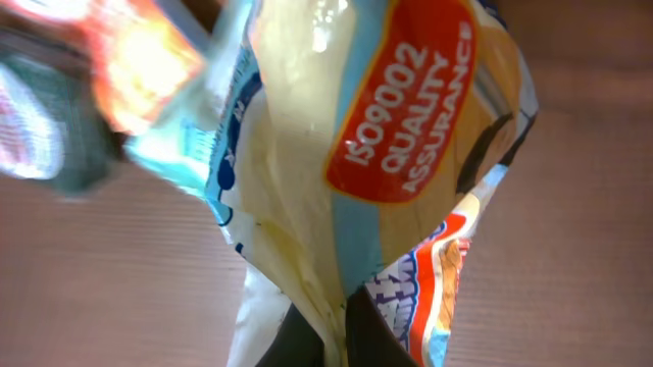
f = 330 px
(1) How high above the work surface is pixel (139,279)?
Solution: It's 0 millimeters up.
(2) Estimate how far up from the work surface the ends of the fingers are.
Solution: The drop is 81 millimeters.
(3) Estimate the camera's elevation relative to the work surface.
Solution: It's 163 millimeters up.
